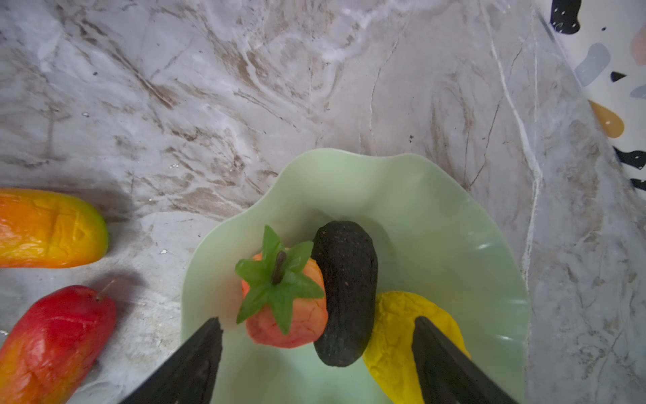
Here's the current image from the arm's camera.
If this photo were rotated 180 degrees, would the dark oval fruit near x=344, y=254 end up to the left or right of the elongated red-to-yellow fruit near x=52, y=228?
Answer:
Left
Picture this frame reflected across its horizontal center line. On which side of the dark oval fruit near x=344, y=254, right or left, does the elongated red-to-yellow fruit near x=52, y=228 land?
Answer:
Left
